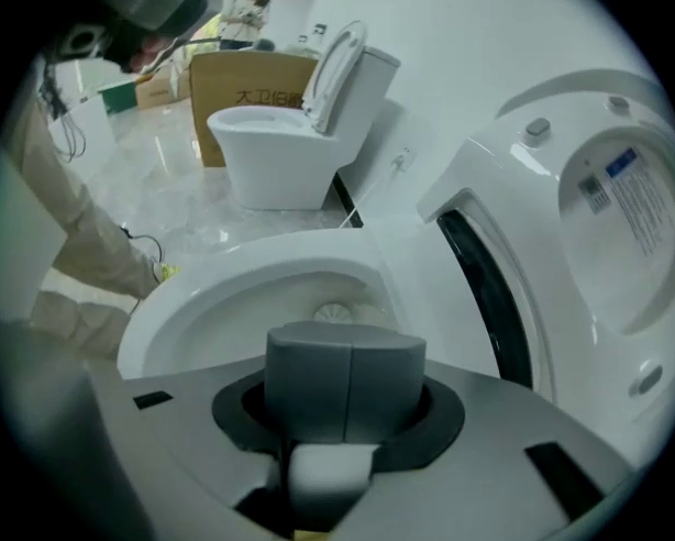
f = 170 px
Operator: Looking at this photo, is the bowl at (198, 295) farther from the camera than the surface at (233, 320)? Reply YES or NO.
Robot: NO.
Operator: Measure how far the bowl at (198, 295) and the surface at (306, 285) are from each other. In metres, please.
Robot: 0.186
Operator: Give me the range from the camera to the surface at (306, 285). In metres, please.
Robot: 0.318
